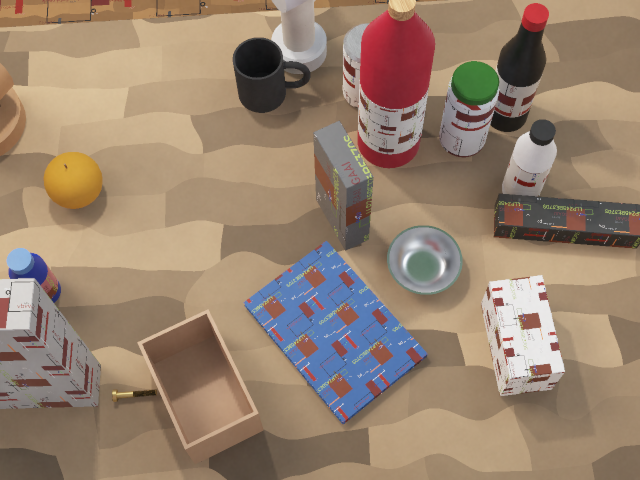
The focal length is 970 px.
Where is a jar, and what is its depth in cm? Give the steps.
Position in the image: (469, 108)
Edges: (445, 103), (492, 115)
Size in pixels = sqrt((492 - 445)^2 + (115 - 103)^2) = 49 px
Physical size ≈ 6.3 cm
Distance = focal length * physical size / size in pixels = 970 * 6.3 / 49 = 124.7 cm
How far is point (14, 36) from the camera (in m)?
1.450
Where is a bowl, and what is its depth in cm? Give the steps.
Position in the image: (424, 259)
Edges: (387, 260), (462, 260)
Size in pixels = 462 - 387 = 75 px
Physical size ≈ 9.8 cm
Distance = focal length * physical size / size in pixels = 970 * 9.8 / 75 = 126.7 cm
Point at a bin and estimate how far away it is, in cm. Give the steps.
Position in the image: (201, 386)
Edges: (171, 326), (228, 446)
Size in pixels = sqrt((228 - 171)^2 + (446 - 326)^2) = 133 px
Physical size ≈ 16.0 cm
Distance = focal length * physical size / size in pixels = 970 * 16.0 / 133 = 116.7 cm
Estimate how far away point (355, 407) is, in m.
1.201
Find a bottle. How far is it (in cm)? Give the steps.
Position in the image: (520, 70)
Edges: (498, 60), (541, 74)
Size in pixels = sqrt((541 - 498)^2 + (74 - 60)^2) = 45 px
Physical size ≈ 5.7 cm
Distance = focal length * physical size / size in pixels = 970 * 5.7 / 45 = 122.9 cm
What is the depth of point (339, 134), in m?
1.163
